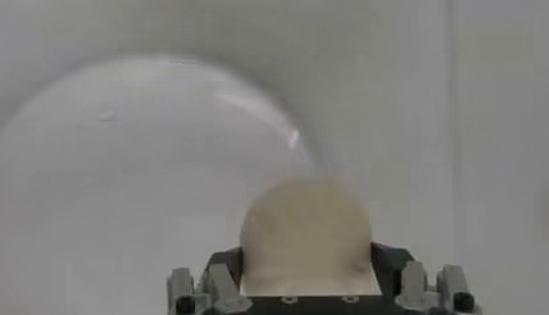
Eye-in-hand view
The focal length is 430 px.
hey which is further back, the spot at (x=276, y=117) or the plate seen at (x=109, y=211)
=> the spot at (x=276, y=117)
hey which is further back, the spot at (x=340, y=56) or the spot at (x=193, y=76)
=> the spot at (x=340, y=56)
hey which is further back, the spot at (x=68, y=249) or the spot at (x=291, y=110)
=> the spot at (x=291, y=110)
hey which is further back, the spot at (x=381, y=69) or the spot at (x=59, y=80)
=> the spot at (x=381, y=69)
